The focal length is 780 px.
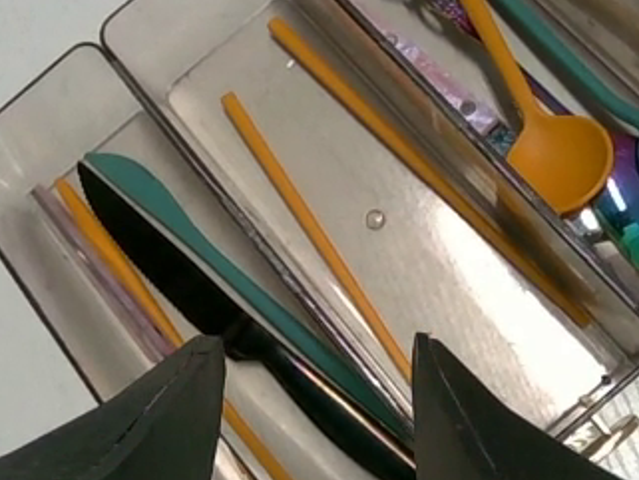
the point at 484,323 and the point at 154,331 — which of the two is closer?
the point at 484,323

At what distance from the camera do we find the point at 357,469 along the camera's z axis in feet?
0.991

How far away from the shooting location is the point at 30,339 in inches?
13.68

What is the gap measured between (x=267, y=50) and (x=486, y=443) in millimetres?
290

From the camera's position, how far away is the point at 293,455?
0.309m

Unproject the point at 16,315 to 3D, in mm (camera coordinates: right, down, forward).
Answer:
(-135, 34, 351)

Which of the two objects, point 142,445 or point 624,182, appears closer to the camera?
point 142,445

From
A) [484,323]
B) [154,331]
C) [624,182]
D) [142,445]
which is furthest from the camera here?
[154,331]

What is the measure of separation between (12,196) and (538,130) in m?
0.222

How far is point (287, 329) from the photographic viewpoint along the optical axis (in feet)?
1.035

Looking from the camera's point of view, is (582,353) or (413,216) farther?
(413,216)

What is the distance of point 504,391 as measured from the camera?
29.9 centimetres

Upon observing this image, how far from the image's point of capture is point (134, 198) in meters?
0.345

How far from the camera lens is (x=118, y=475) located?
0.277 ft

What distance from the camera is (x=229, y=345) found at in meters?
0.321

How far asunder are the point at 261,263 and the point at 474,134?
110 mm

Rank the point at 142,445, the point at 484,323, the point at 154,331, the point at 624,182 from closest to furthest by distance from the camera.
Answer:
the point at 142,445, the point at 624,182, the point at 484,323, the point at 154,331

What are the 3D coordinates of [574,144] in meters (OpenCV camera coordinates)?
(0.095, -0.035, 0.287)

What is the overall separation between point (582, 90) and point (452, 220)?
0.076 m

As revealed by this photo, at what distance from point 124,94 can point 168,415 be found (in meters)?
0.259

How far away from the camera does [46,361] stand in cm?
34.3

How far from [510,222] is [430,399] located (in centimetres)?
19.7

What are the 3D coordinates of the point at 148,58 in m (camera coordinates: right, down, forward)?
(-0.072, -0.076, 0.334)
